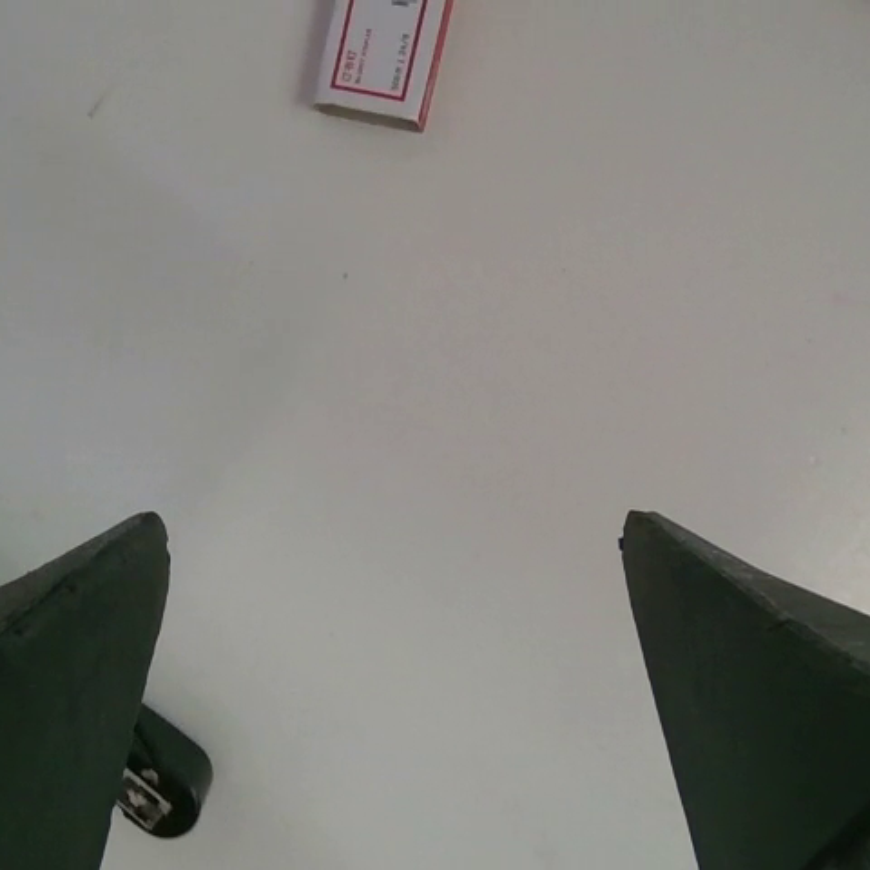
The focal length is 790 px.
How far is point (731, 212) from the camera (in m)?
0.271
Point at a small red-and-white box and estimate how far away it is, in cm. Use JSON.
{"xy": [385, 40], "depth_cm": 26.6}
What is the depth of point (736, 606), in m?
0.099
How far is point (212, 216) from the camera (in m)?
0.289
